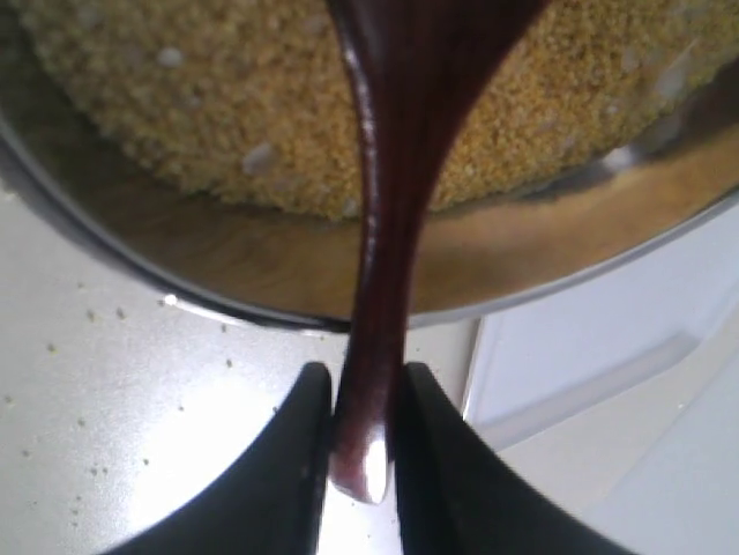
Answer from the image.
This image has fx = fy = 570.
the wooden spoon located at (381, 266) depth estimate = 10 cm
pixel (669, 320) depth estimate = 35 cm
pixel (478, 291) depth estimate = 10 cm
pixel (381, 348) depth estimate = 10 cm
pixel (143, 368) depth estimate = 18 cm
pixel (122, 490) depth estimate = 22 cm
